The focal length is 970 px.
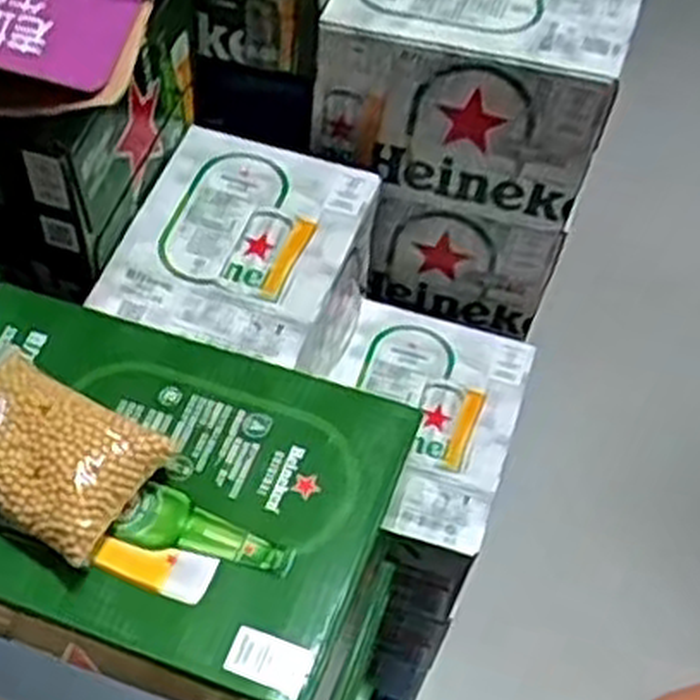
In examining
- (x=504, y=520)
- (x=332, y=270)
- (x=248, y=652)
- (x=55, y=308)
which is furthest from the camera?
(x=504, y=520)

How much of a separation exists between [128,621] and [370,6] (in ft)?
1.90

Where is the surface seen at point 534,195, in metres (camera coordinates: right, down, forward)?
(0.158, -0.131, 0.938)

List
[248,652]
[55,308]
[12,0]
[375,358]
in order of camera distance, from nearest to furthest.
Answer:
[248,652], [12,0], [55,308], [375,358]

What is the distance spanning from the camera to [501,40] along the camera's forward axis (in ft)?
2.85

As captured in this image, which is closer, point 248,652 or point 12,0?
point 248,652

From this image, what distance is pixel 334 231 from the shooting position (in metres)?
0.86

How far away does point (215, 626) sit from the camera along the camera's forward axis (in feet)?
1.93

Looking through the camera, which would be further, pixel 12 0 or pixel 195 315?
pixel 195 315

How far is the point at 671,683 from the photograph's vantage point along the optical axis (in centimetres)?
241.7

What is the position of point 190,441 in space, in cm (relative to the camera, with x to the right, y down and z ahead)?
(-11.2, 6.4, 67.6)

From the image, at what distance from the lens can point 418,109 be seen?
2.966ft

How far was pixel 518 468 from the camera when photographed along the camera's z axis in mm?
2110

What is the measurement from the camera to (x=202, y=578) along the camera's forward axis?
607mm

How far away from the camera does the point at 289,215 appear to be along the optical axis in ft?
2.88

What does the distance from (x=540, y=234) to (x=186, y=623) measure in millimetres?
537

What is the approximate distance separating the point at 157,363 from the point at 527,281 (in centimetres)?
43.7

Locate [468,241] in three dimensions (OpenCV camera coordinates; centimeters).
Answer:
(11.0, -9.9, 99.8)

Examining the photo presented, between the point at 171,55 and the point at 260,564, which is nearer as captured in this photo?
the point at 260,564

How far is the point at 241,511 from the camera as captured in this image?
2.113 ft

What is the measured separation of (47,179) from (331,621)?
0.39 meters

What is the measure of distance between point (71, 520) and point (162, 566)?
0.07m

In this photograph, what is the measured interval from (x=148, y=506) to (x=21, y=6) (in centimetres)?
34.1
